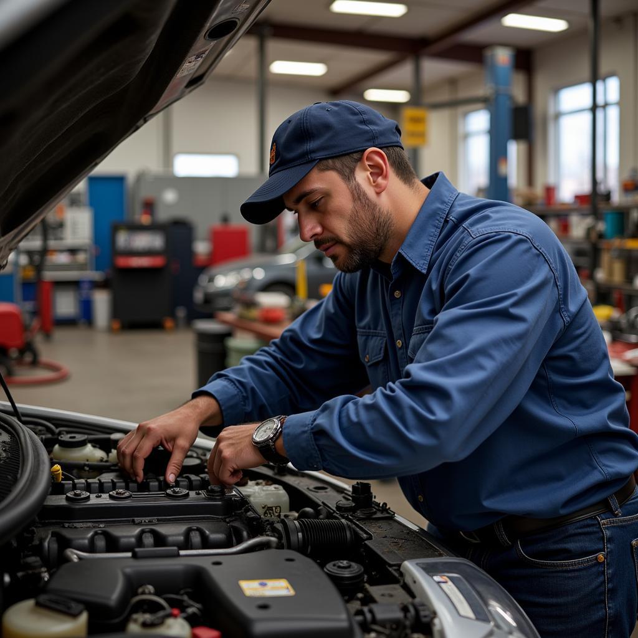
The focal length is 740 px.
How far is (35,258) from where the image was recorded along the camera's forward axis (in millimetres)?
8477

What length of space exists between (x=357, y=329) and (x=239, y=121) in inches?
489

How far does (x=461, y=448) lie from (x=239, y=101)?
1308 cm

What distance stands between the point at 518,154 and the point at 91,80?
11.6 meters

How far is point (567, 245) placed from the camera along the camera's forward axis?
940cm

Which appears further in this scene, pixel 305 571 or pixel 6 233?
pixel 6 233

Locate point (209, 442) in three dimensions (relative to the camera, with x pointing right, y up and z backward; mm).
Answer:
(-247, -277, -1680)

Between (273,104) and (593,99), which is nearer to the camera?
(593,99)

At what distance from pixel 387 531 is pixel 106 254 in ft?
35.4

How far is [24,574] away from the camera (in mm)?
932

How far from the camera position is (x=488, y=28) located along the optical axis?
10258mm

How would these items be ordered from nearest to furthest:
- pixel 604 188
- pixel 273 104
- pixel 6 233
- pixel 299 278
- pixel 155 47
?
pixel 155 47
pixel 6 233
pixel 299 278
pixel 604 188
pixel 273 104

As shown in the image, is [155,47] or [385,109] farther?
[385,109]

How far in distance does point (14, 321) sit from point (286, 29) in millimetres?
5588

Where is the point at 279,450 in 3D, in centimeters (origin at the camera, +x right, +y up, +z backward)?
(-6, -20, -111)

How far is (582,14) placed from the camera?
9.56 m

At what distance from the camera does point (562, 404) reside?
1.21 metres

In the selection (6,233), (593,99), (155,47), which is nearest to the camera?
(155,47)

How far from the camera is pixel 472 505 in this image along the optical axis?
1.18 meters

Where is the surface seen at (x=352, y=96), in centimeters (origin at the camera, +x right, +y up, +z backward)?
(64, 420, -1405)

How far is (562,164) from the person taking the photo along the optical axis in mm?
11336

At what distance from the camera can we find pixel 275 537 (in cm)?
109

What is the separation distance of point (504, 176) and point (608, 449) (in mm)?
4731
